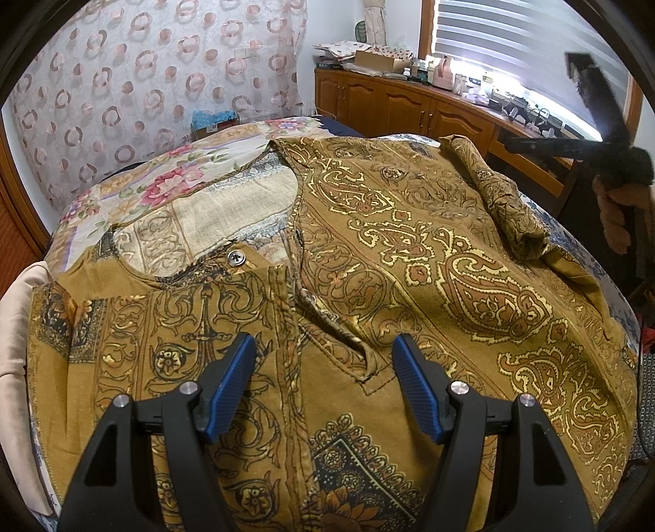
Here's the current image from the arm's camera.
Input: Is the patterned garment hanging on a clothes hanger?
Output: No, it's lying flat.
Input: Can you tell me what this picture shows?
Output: Black grippers with blue pads reach toward a mustard-coloured patterned garment spread on a bed, with a wooden cabinet and a window behind it.
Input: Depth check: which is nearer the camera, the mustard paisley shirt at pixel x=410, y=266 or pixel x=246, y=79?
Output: mustard paisley shirt at pixel x=410, y=266
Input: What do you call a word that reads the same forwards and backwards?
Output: A palindrome
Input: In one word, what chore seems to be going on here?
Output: Folding
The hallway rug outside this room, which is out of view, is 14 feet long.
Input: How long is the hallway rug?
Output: The hallway rug is 14 feet long.
